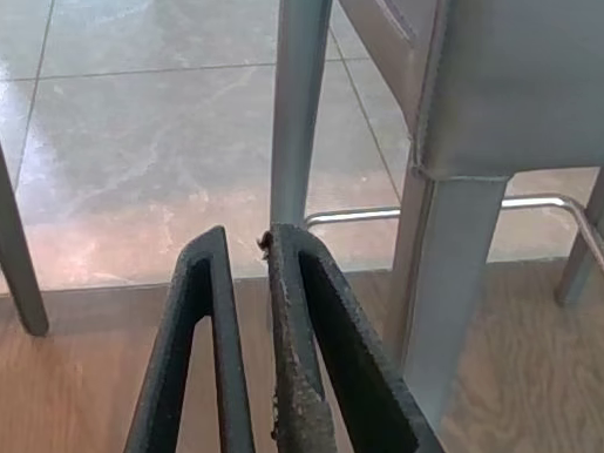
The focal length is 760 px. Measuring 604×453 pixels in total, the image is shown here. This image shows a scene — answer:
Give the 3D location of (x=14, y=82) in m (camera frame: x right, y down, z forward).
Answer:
(-0.543, -0.271, 1.381)

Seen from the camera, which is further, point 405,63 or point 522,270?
point 522,270

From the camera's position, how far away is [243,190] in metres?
1.17

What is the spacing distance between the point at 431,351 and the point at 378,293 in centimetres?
62.6

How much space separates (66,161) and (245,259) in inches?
14.11

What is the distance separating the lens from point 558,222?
3.744 ft

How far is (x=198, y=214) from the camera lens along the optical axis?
113.3 centimetres

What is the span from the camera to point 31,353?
0.90 m

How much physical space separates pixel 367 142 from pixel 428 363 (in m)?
0.89

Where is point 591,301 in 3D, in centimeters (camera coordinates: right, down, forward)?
(36.4, 9.8, 102.2)

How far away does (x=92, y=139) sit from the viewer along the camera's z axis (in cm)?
125.7

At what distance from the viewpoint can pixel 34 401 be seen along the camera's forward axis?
0.84 meters

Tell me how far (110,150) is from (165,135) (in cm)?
9.9

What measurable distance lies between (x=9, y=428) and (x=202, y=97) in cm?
73.5

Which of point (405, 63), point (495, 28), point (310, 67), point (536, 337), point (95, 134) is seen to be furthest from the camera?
point (95, 134)

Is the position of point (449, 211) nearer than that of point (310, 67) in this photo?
Yes

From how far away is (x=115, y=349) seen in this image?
2.994ft

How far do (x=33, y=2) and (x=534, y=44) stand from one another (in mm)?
1562

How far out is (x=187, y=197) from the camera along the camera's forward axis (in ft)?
3.76

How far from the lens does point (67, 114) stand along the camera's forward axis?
4.301 ft

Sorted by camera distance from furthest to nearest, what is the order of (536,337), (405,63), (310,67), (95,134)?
(95,134)
(536,337)
(310,67)
(405,63)

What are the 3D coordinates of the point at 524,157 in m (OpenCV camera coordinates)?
(0.092, -0.028, 0.338)

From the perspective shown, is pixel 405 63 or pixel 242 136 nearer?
pixel 405 63
